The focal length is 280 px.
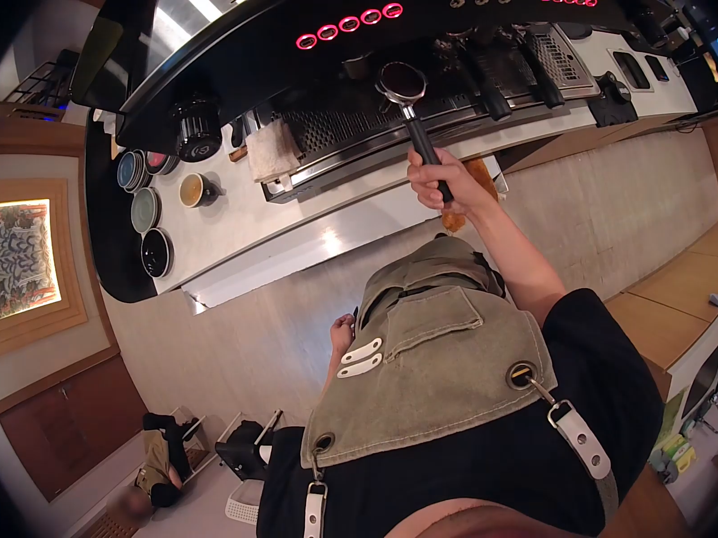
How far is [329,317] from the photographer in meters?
1.552

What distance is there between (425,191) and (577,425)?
0.337 meters

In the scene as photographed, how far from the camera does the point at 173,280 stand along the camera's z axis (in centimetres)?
68.7

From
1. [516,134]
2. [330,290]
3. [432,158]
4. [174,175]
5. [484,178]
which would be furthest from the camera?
[330,290]

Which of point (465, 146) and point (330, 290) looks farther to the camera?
point (330, 290)

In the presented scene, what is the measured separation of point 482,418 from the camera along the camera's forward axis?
0.173 metres

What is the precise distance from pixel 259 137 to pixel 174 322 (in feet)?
6.628

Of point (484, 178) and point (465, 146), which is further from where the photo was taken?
point (484, 178)

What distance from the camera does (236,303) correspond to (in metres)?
1.664

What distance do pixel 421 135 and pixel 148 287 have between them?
90.0 cm

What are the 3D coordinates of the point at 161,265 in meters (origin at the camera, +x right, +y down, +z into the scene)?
(-0.589, -0.011, 0.669)

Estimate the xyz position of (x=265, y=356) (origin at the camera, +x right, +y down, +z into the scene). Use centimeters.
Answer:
(-61.6, 56.8, 167.2)

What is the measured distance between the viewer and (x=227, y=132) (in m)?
0.570

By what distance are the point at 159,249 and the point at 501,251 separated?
0.864 metres

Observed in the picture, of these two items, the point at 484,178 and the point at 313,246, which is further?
the point at 313,246

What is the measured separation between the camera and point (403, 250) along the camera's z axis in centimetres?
143.2

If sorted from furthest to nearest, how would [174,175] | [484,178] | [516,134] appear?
[174,175]
[484,178]
[516,134]

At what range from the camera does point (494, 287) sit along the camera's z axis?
1.498 ft

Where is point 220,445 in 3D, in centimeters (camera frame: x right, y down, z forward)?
(-92.0, 115.5, 137.4)

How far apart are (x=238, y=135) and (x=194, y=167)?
0.187 meters

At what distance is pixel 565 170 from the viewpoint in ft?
3.929

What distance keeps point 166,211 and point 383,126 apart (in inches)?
26.29

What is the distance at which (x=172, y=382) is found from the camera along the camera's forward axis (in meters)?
1.939
